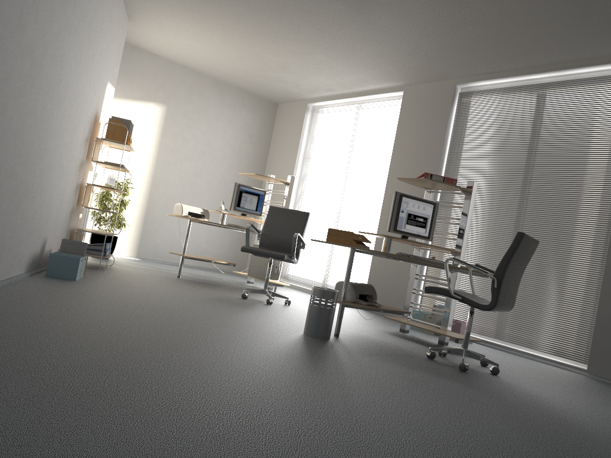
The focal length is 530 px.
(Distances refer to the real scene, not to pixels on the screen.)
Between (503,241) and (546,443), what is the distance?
355 centimetres

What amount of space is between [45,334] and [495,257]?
455cm

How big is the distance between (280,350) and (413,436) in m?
1.31

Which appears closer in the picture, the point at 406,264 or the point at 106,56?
the point at 106,56

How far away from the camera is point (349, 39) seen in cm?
581

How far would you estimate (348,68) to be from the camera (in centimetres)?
675

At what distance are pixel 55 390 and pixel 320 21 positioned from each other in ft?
15.4

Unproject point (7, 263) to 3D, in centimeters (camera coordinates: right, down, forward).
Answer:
(-209, 24, 371)

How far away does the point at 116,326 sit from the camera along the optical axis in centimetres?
303

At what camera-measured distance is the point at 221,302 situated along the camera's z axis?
4.90 meters

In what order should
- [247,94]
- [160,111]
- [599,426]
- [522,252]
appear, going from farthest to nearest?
[247,94], [160,111], [522,252], [599,426]

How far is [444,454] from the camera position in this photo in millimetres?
1959

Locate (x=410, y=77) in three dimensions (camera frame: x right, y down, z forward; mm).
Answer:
(1318, -1900, 6620)

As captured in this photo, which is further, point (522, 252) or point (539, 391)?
point (522, 252)

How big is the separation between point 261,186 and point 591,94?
5.30m

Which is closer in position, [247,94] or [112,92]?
[112,92]

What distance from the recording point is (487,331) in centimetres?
561

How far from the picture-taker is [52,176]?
4455 mm

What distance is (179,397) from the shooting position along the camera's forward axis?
6.62 ft

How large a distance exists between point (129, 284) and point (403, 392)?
3.04 meters

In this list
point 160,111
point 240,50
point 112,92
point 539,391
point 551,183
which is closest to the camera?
point 539,391

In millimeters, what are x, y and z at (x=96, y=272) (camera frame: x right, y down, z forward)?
(-2100, 440, 5313)

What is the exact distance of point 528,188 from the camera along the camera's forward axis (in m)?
5.53
